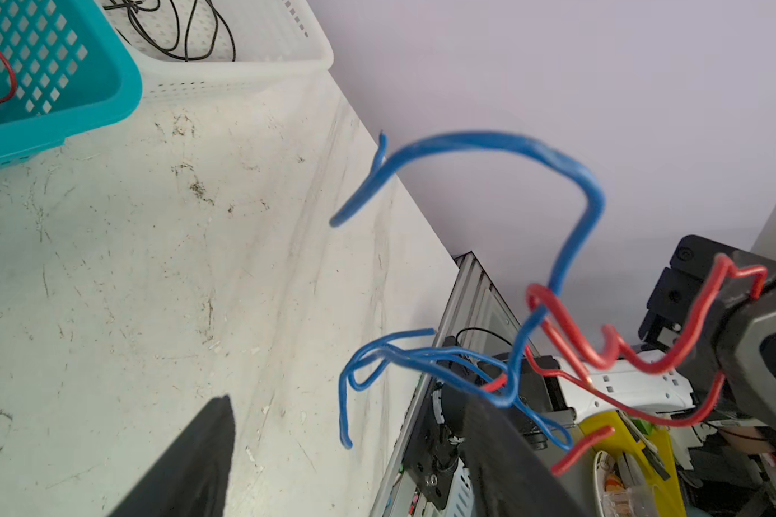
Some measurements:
[request] If the white basket @ (283, 46) stays put, does the teal basket @ (33, 6) need a nudge closer to the camera or farther from the camera to meet it?
[reply] farther
[request] The teal basket @ (33, 6) stays where it is. Does the white basket @ (283, 46) need to be moved left or right to reach it?
[reply] left
[request] Which way in the image should the gripper move, vertically, to back off from the white basket @ (283, 46)? Reply with up or down.
[reply] down
